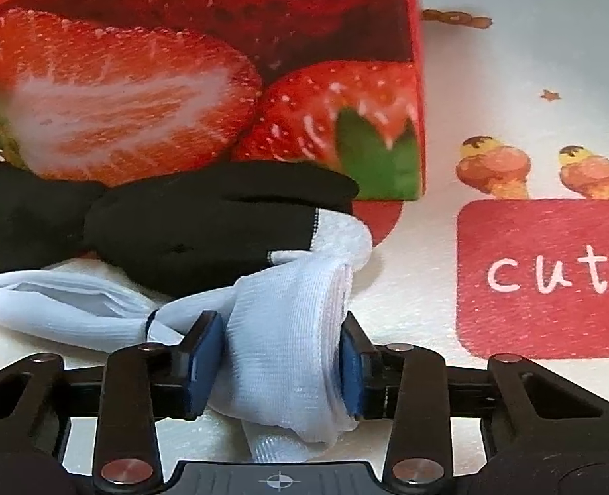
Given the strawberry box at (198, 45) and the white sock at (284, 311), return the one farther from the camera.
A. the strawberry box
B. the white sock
A
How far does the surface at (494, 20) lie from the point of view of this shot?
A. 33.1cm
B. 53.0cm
A
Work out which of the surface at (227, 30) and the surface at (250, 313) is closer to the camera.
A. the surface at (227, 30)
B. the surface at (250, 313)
B
